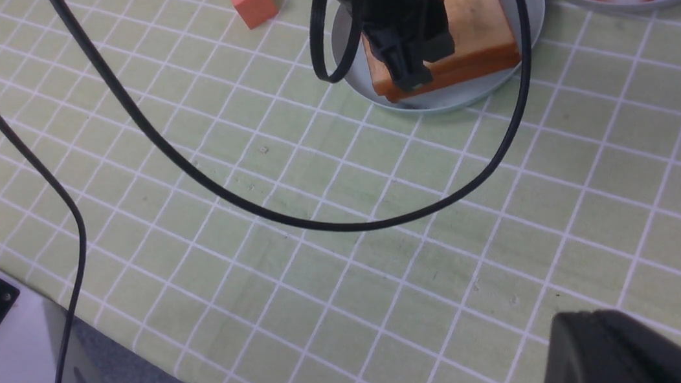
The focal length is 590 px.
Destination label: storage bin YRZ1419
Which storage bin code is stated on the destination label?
The destination label states storage bin YRZ1419.

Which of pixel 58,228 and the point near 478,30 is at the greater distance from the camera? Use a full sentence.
From the camera's viewpoint, the farther of pixel 58,228 and the point near 478,30 is pixel 58,228.

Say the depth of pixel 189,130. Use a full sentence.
Pixel 189,130 lies at roughly 58 cm from the camera.

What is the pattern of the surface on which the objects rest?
A pale green check with light lines

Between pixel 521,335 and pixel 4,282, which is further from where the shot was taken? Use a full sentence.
Of the pair pixel 4,282 and pixel 521,335, the one farther out is pixel 4,282.

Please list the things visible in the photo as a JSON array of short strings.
["round plate", "orange-brown block-like item", "black gripper", "black cables", "checked surface", "small orange-red object", "partly visible dish", "dark object at the lower right edge", "grey and dark items at the lower left"]

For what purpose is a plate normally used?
A plate is normally used for holding or serving food.

